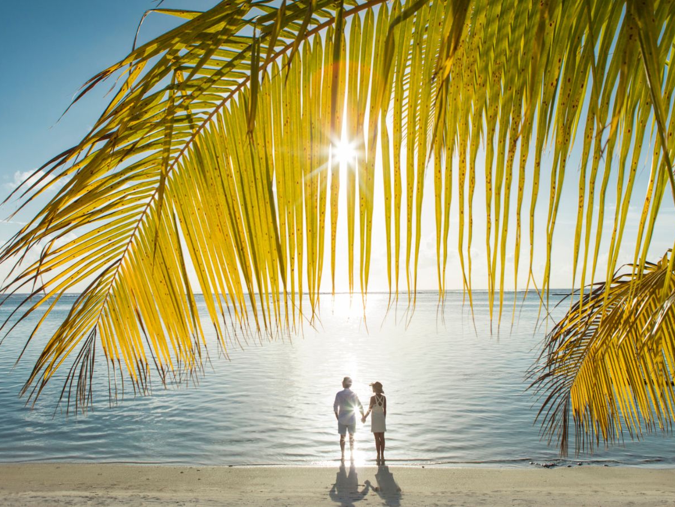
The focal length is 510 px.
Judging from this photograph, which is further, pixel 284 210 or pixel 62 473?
pixel 62 473

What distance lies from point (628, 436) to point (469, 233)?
2105 centimetres

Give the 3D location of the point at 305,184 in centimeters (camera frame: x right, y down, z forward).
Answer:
(-5, -12, 85)

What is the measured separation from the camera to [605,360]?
8.75ft

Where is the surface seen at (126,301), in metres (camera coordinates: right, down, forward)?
(-0.49, 0.11, 1.18)

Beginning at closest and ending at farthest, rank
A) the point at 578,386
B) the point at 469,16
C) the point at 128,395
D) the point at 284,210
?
1. the point at 469,16
2. the point at 284,210
3. the point at 578,386
4. the point at 128,395

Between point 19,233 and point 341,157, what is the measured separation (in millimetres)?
554

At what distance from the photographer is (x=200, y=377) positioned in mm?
29040

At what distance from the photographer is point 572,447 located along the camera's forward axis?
16.7 meters

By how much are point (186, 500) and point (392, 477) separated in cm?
512

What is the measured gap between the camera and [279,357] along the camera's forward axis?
37.1m

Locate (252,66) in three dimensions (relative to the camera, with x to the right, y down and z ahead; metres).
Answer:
(-0.10, -0.21, 0.57)

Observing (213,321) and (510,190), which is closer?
(510,190)

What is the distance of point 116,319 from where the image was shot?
1.21 metres

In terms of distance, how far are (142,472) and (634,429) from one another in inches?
677

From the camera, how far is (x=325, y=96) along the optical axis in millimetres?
811

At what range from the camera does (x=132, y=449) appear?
16718mm

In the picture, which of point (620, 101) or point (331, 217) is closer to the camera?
point (620, 101)

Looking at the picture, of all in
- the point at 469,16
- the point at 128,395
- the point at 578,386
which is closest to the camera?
the point at 469,16

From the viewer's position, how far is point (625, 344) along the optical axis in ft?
8.36

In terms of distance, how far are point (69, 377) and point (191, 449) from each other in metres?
17.1

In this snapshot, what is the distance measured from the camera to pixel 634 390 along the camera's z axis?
8.08 ft

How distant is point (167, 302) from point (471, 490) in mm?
13231
